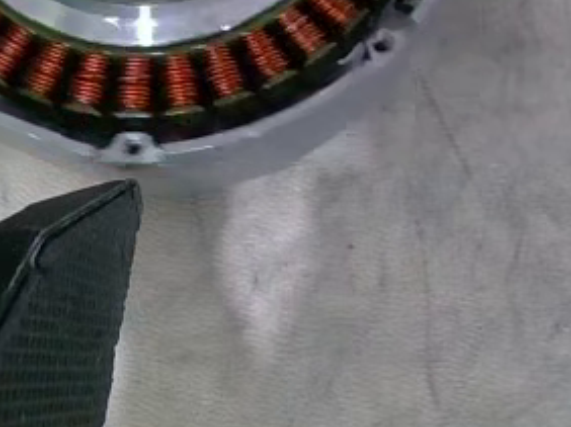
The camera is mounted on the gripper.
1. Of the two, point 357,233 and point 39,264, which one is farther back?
point 357,233
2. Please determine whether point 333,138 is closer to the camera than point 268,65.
No.
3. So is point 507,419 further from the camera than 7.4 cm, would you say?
Yes.
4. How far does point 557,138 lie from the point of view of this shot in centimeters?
13.0
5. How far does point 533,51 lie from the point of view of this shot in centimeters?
13.2
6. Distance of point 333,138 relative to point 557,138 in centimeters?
3.8
